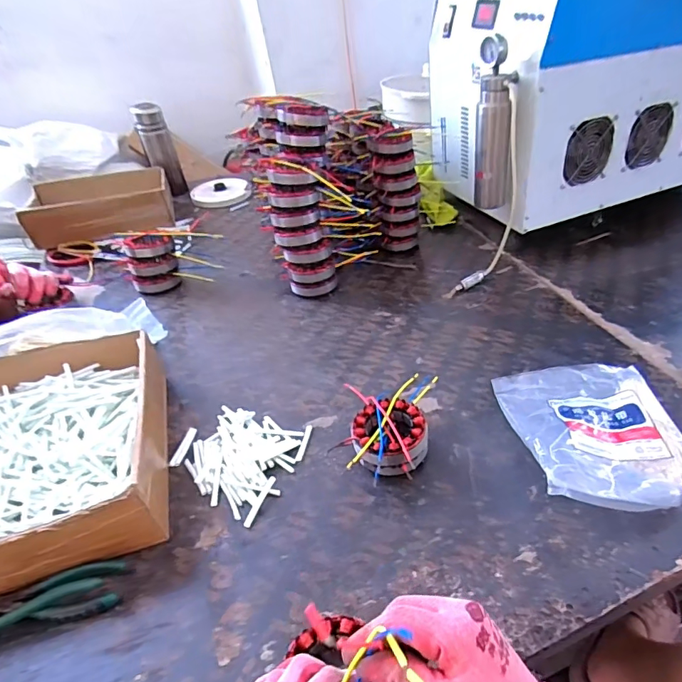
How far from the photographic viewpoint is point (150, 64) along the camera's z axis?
6.085ft

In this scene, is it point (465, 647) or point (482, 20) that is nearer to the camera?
point (465, 647)

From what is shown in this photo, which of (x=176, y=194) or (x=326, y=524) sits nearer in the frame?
(x=326, y=524)

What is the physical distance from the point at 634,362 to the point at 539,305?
196 millimetres

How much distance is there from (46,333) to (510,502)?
0.682m

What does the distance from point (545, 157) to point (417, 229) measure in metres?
0.280

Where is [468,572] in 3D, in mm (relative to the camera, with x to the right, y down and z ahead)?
(128, 233, 419)

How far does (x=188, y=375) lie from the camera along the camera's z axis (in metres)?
0.756

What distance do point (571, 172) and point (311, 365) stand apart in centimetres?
62.6

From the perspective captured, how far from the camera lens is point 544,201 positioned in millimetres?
882

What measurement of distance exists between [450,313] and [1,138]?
129.1 centimetres

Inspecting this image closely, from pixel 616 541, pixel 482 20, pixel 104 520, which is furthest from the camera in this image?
pixel 482 20

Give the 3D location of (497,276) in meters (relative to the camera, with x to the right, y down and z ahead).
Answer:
(0.306, -0.119, 0.861)

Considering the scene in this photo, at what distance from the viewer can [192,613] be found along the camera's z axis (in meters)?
0.433

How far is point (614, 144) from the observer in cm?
87.8

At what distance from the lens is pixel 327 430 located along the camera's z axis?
60.9 centimetres

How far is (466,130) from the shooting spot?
98.6 cm

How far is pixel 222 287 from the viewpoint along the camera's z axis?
0.966 meters

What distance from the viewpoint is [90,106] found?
6.042 ft

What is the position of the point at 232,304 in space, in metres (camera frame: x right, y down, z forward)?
(-0.193, -0.060, 0.913)

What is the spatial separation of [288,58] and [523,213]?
35.81 inches

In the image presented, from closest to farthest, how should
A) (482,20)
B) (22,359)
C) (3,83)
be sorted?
1. (22,359)
2. (482,20)
3. (3,83)

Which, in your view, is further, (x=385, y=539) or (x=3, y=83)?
(x=3, y=83)
